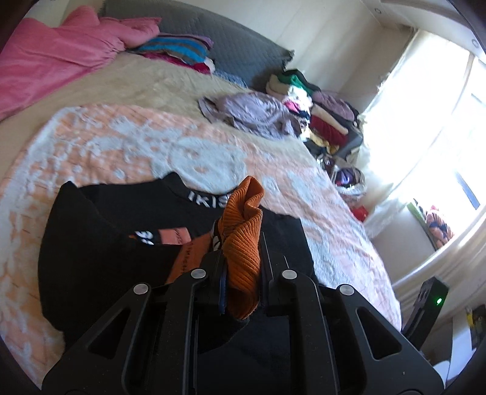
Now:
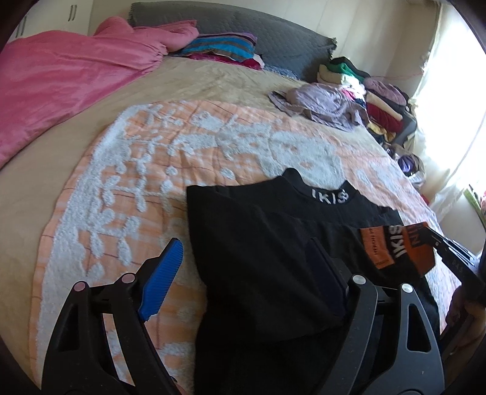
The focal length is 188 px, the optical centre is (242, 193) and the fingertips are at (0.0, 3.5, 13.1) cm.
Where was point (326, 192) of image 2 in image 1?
[207, 195]
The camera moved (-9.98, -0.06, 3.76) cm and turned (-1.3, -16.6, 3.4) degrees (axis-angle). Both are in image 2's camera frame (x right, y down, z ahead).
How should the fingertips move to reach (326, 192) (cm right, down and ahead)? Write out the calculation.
Same point in image 1: (207, 195)
Lens distortion: too large to triangulate
Depth ~ 27.8 cm
Right of the camera ~ 13.3 cm
Down from the camera ~ -0.3 cm
From the fingertips = (right, down, depth) - fingertips = (13.3, -0.3, 27.8) - (0.0, 3.5, 13.1) = (13.3, -3.8, 14.7) cm
Is that point where the fingertips would close? no
